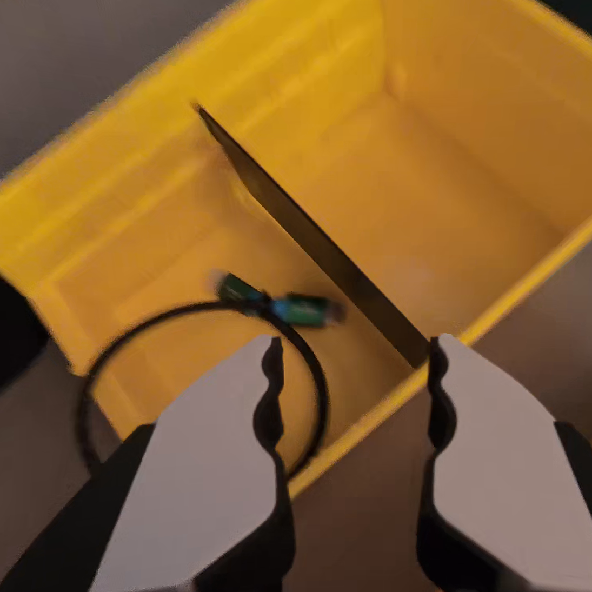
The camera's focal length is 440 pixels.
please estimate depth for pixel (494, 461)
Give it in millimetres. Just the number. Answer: 74
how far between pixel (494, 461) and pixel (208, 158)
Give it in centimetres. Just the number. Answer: 26.9
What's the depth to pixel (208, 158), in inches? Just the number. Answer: 11.9
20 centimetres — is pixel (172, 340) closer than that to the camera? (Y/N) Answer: N
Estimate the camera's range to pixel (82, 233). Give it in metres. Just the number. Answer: 0.286
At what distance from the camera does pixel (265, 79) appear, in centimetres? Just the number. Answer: 29.2
